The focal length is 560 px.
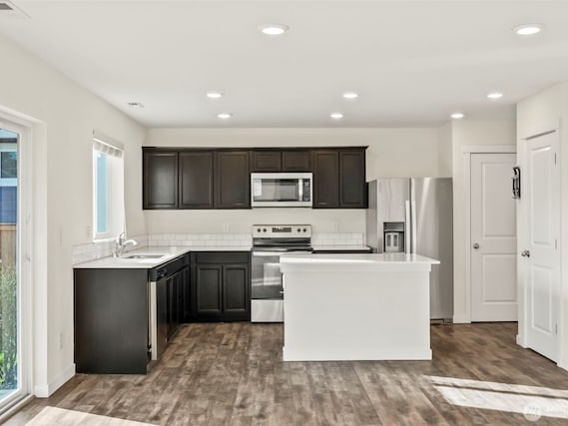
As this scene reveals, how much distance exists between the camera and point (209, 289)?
6664 mm

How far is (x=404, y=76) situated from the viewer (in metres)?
4.40

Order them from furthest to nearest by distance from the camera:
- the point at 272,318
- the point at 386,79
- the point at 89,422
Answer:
the point at 272,318 > the point at 386,79 > the point at 89,422

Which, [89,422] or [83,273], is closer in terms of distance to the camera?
[89,422]

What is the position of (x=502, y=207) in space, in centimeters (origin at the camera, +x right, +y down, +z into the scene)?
(261, -7, 662)

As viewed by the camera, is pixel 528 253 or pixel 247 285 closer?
pixel 528 253

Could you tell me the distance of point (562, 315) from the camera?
15.3 ft

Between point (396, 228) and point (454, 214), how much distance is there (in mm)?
715

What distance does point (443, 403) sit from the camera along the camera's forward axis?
376cm

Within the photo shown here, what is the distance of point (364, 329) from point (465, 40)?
2.59 metres

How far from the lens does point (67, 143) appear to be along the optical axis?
4.43 meters

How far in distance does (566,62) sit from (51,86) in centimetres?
378

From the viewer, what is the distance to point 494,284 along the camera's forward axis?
6606 millimetres

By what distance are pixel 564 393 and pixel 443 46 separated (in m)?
2.60

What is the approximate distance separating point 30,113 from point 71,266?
4.31ft

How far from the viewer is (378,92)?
4.99 metres

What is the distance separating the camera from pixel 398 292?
4914 mm

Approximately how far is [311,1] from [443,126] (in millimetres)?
4504

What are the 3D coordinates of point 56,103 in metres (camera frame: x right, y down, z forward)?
(-1.70, -0.82, 4.22)

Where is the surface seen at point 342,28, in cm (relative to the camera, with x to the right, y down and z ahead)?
(34, -108, 325)

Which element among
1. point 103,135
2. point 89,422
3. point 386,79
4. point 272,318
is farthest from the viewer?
point 272,318

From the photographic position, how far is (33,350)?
3993 mm

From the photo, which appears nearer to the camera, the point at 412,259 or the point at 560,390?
the point at 560,390
